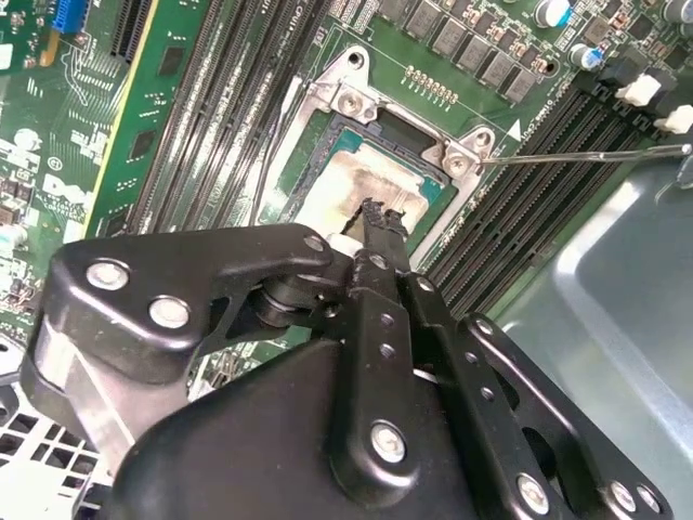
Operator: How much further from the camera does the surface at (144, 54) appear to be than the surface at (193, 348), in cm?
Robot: 5
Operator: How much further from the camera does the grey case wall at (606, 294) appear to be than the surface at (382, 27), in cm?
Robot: 2
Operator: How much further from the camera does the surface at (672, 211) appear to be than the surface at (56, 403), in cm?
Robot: 9
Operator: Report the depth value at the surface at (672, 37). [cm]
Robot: 15
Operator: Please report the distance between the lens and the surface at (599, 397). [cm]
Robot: 15
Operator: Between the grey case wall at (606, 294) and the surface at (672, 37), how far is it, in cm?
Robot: 9
